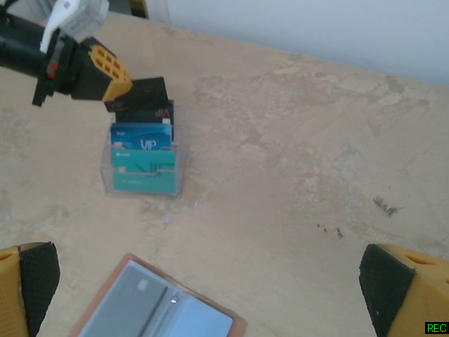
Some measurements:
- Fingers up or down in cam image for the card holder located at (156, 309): down
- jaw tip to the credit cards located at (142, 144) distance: 34.8 cm
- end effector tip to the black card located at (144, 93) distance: 33.8 cm
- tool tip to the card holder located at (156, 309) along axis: 14.8 cm
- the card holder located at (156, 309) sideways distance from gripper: 5.5 cm to the left
